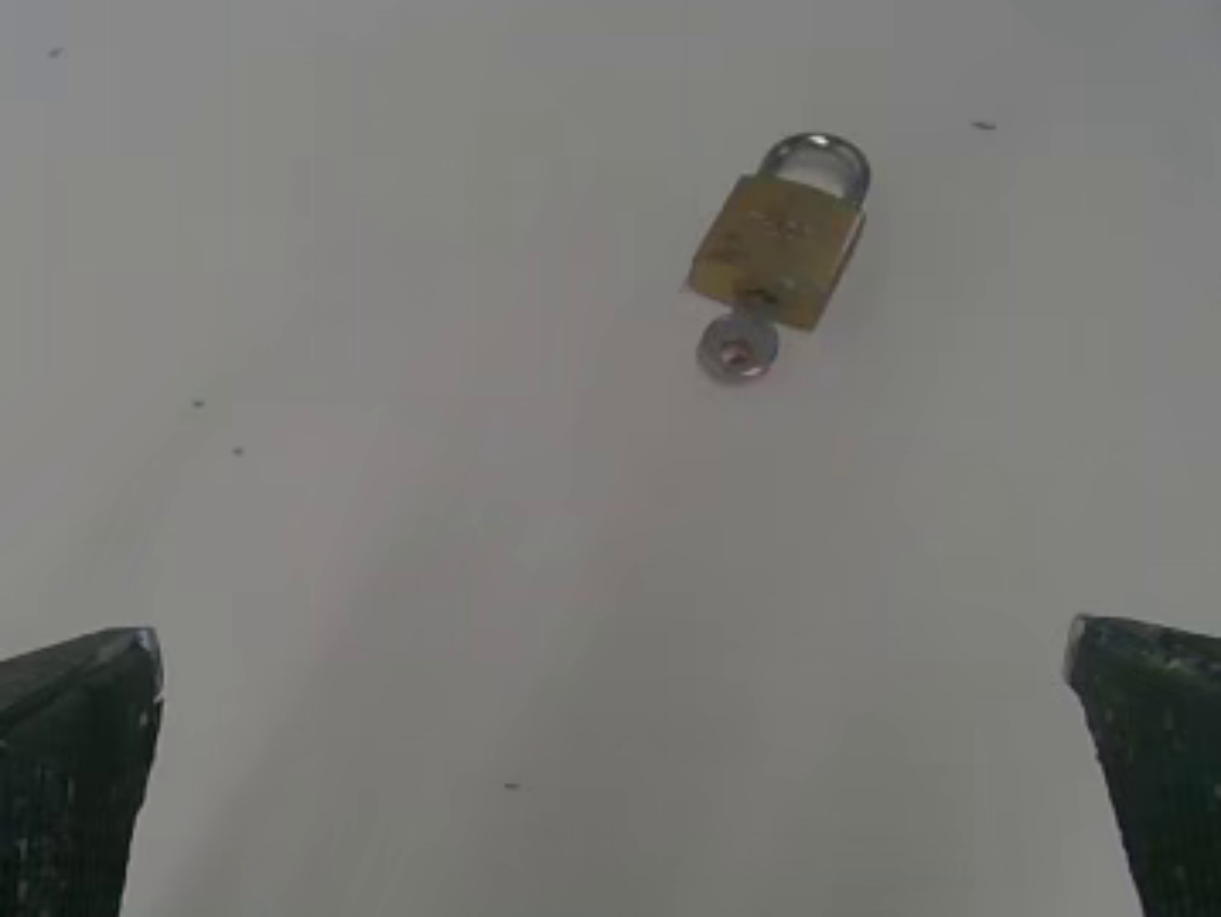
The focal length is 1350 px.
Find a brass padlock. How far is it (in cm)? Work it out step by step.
Pixel: (782, 240)
Endpoints: (715, 225), (834, 284)
Span in the image = sqrt((834 - 715)**2 + (284 - 225)**2) = 133 px
Actual span ~ 2.3 cm
Depth = focal length * actual span / span in the image = 1350 * 2.3 / 133 = 23.3 cm
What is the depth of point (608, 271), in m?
0.24
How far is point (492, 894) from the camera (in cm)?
18.0
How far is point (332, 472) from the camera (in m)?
0.22
